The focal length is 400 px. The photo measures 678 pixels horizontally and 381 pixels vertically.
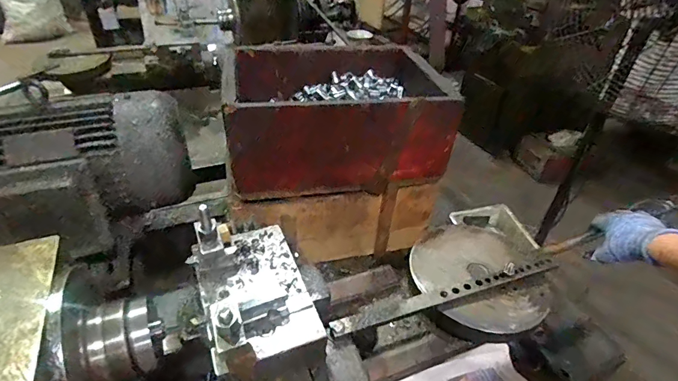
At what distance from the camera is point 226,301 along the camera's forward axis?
1.437 ft

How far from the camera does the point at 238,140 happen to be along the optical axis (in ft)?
1.79

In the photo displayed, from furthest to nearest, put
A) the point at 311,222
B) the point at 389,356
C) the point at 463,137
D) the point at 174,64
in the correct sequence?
the point at 463,137, the point at 174,64, the point at 311,222, the point at 389,356

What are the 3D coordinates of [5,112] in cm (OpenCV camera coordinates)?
(-47.0, -11.0, 56.6)

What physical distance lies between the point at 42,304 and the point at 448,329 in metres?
0.43

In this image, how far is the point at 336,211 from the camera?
0.67 metres

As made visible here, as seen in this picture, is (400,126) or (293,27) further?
(293,27)

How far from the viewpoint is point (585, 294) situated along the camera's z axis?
1.62 meters

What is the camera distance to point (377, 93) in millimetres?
707

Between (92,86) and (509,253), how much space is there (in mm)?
1145

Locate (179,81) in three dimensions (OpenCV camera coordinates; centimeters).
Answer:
(-46.0, -31.4, 115.8)

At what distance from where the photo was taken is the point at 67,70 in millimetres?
1081

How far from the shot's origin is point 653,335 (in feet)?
5.05

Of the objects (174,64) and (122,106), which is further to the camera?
(174,64)

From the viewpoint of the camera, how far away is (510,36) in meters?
2.18

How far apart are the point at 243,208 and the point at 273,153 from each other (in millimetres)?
116

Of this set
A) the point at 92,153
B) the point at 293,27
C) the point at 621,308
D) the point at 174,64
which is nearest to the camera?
the point at 92,153

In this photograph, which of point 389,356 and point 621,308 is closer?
point 389,356

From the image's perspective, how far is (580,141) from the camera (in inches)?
92.36

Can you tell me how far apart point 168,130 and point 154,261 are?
32.68 inches

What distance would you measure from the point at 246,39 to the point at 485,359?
106.1 centimetres

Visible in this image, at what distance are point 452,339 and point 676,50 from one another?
1.80 m

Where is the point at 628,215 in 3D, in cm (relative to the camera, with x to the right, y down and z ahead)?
(45.3, 3.9, 63.0)
